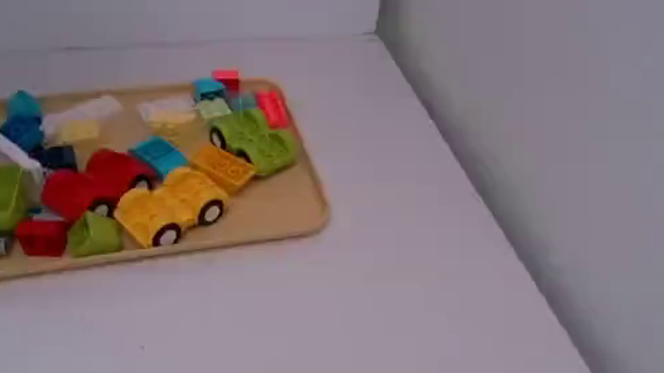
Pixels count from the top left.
Sweeping a sheet leftward across the whole view, which ends up covered last: the green car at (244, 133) or the green block at (94, 234)?

the green block

Pulling the green block at (94, 234) toward the side edge of the photo it's closest to: left or right?

left

